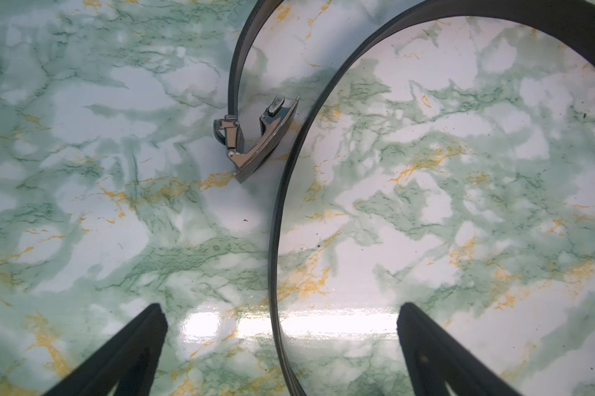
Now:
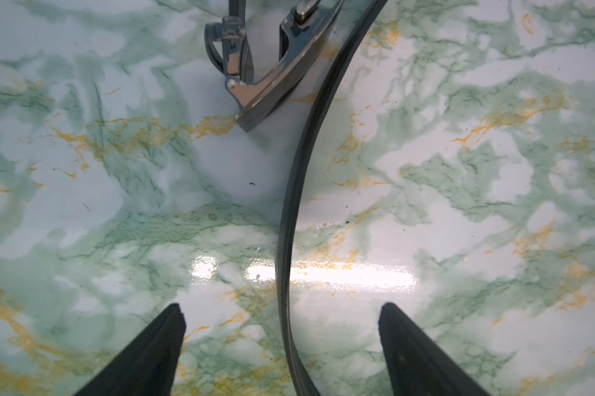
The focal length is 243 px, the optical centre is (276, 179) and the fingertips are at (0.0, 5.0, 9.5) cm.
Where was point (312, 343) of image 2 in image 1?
[299, 352]
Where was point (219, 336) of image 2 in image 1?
[221, 350]
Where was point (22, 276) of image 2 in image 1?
[64, 305]
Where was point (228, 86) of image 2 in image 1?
[229, 155]
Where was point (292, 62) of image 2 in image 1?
[269, 138]
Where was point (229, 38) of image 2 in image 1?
[229, 127]
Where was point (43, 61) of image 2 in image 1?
[99, 143]
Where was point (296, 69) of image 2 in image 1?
[272, 141]
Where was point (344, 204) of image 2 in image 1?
[314, 232]
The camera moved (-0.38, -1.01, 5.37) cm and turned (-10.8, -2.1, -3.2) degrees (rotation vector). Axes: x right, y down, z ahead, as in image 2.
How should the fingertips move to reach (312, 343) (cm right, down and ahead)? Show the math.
Same point in image 1: (299, 352)
Lens distortion: small
Corrected for the turn = (299, 352) rotated by (10.8, 2.1, 3.2) degrees = (298, 292)
Shift in y = 292 − 343 = -51 px
Pixels from centre = 292 − 179 = 113 px
Depth = (focal length × move down − pixels from centre × move ahead) ÷ shift = (243 × (-1.01) − 113 × 5.37) ÷ (-51) = (-245.43 − 606.81) ÷ (-51) = -852.24 ÷ (-51) = 16.7 cm
Right of the camera ≈ 2.5 cm
Down from the camera ≈ 10.6 cm
Offset = (right, down, depth) − fingertips = (2.5, 10.6, 16.7) − (0.0, 5.0, 9.5) = (2.5, 5.6, 7.2) cm
Between the fingers? no
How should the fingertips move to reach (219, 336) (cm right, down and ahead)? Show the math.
Same point in image 1: (221, 350)
Lens distortion: small
Corrected for the turn = (221, 350) rotated by (10.8, 2.1, 3.2) degrees = (228, 285)
Shift in y = 285 − 336 = -51 px
Pixels from centre = 285 − 179 = 106 px
Depth = (focal length × move down − pixels from centre × move ahead) ÷ shift = (243 × (-1.01) − 106 × 5.37) ÷ (-51) = (-245.43 − 569.22) ÷ (-51) = -814.65 ÷ (-51) = 16.0 cm
Right of the camera ≈ -3.8 cm
Down from the camera ≈ 9.7 cm
Offset = (right, down, depth) − fingertips = (-3.8, 9.7, 16.0) − (0.0, 5.0, 9.5) = (-3.8, 4.7, 6.5) cm
Between the fingers? no
